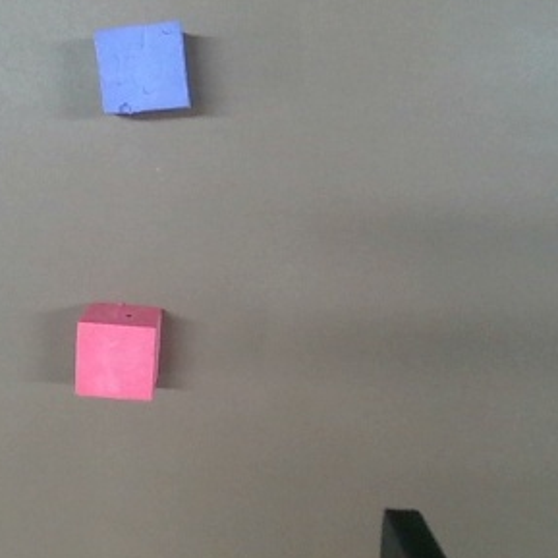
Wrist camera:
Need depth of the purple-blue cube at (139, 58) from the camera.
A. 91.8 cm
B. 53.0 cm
B
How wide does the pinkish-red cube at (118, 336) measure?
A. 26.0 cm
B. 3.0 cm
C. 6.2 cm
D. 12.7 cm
C
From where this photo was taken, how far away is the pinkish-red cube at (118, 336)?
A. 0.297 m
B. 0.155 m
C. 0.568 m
C
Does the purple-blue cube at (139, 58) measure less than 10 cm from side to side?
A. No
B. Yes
B
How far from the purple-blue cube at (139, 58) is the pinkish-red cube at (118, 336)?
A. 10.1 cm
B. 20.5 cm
B
